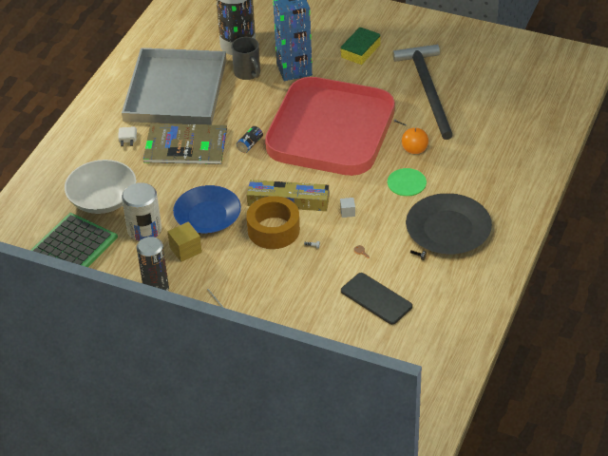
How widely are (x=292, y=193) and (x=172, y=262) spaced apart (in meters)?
0.303

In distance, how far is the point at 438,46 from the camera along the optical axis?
3471 mm

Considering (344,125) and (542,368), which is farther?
(542,368)

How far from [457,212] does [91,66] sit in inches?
72.76

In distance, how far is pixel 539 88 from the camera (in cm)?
338.9

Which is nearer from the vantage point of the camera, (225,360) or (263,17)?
(225,360)

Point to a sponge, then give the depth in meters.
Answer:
(360, 46), 3.469 meters

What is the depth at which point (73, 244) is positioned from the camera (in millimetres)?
3055

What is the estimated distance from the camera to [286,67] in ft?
11.189

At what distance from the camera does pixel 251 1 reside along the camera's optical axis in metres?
3.431

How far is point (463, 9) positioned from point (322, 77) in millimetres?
925

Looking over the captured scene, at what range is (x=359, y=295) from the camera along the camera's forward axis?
2.939 meters

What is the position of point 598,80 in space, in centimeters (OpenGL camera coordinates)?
(69.6, 34.9, -340.4)

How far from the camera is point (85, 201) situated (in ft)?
10.379

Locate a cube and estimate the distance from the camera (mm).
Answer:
(184, 241), 3004 mm

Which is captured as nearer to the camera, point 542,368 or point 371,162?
point 371,162

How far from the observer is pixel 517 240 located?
3045mm

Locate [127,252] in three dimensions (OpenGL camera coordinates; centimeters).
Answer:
(-37.4, -5.1, -305.8)

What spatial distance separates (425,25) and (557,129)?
1.595 ft
